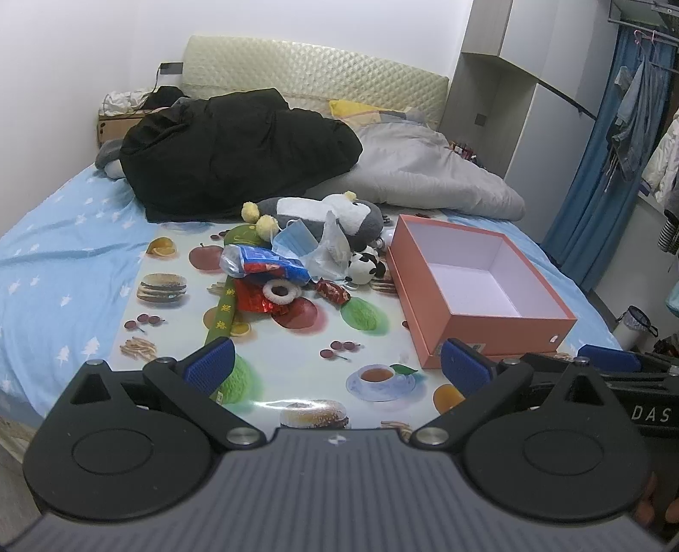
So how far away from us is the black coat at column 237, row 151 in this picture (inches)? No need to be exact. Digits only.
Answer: 29
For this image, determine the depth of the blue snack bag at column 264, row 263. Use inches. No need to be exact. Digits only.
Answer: 20
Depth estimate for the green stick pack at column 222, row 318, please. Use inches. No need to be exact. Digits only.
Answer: 18
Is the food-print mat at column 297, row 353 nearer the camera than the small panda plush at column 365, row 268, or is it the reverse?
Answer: food-print mat
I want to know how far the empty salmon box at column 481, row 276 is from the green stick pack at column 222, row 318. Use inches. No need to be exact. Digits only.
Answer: 25
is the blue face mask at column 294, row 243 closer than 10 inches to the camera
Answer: no
